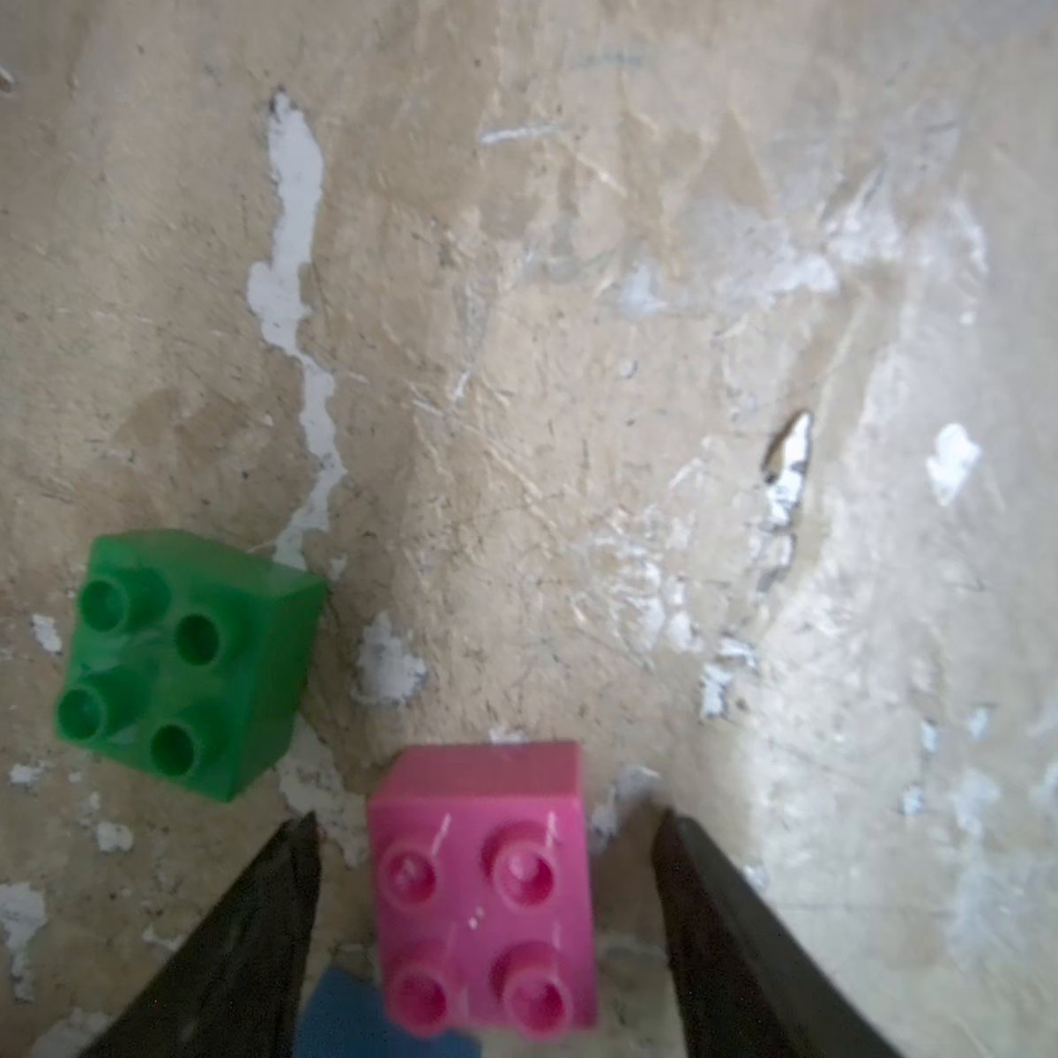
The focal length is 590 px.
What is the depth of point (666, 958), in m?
0.101
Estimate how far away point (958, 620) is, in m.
0.092
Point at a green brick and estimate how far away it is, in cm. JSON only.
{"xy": [187, 659], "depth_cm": 8.8}
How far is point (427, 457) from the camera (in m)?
0.104
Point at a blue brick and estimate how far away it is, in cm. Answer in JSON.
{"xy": [337, 1012], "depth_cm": 10.1}
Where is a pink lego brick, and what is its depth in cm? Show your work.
Pixel: (485, 884)
Opposite edges: (374, 899), (590, 884)
Span in the image = sqrt((590 - 374)^2 + (899 - 884)^2) = 217 px
True span: about 3.1 cm
Distance from the camera = focal length * true span / span in the image = 590 * 3.1 / 217 = 8.4 cm
